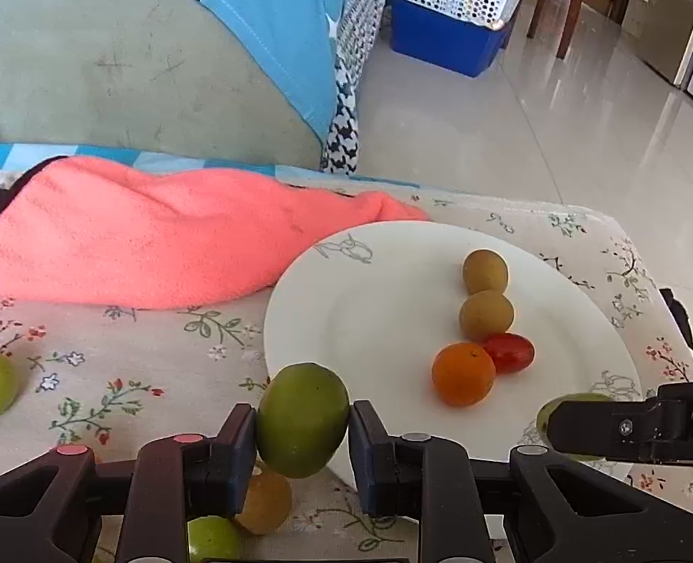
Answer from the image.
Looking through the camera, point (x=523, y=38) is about 235.2 cm away.
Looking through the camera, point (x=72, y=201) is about 28.6 cm away.
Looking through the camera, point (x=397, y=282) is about 31.0 cm away.
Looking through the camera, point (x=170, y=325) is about 26.9 cm away.
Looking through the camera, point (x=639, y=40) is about 293.4 cm away.
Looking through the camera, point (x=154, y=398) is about 23.1 cm away.
